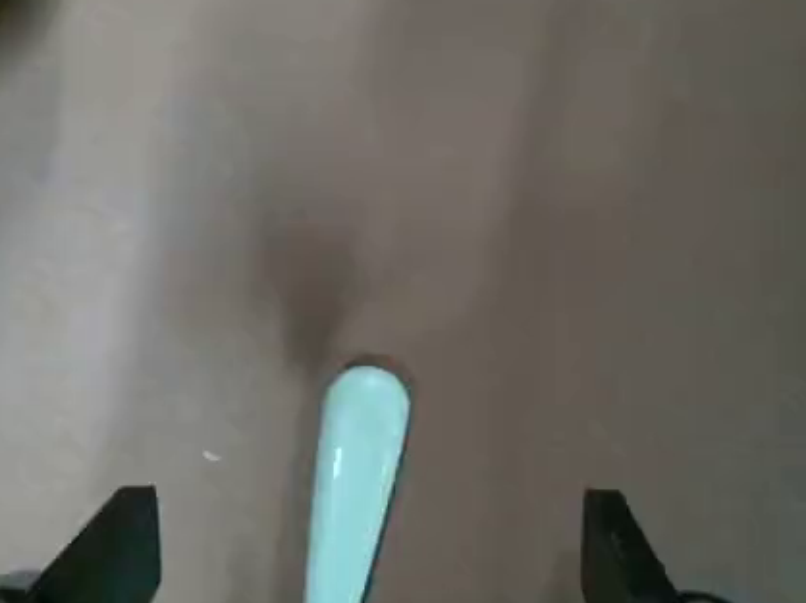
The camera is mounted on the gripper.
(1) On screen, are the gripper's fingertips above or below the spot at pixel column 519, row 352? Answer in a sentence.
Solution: The gripper's fingertips appear below the spot at pixel column 519, row 352 in the frame.
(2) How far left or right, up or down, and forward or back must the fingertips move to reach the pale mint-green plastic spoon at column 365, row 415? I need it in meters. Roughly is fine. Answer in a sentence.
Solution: For the jaws to reach the pale mint-green plastic spoon at column 365, row 415, they need to travel 0.01 meters left, 0.00 meters up and 0.05 meters forward.
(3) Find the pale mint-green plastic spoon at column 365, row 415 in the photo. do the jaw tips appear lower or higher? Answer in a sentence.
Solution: The jaw tips are lower in the photo.
